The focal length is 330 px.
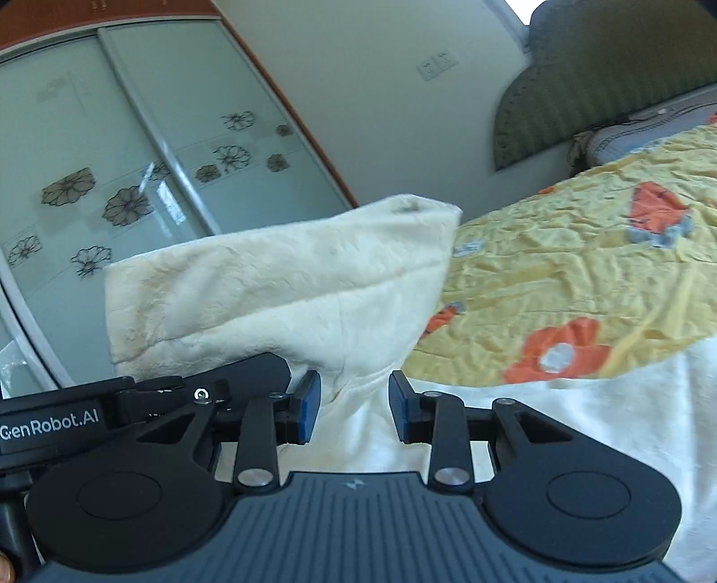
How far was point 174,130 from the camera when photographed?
1065 mm

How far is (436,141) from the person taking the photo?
135.5 cm

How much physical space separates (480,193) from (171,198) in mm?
1279

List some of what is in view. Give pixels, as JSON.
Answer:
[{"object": "pants", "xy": [278, 287]}]

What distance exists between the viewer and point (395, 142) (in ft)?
4.753

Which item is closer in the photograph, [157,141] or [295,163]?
[157,141]

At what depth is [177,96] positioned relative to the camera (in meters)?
1.094

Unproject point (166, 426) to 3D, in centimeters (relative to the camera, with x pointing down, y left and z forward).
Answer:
(3.3, 4.9, 7.3)

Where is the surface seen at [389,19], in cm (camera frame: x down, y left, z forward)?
(-126.2, -15.4, 110.5)

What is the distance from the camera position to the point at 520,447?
6.2 centimetres

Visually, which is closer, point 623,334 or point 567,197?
point 623,334

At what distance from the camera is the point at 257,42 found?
140.5 cm

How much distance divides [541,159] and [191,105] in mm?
1505

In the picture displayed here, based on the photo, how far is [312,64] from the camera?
4.528 feet

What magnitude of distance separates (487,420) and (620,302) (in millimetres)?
260

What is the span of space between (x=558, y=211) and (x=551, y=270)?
21.2 cm

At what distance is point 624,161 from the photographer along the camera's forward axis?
46.3cm
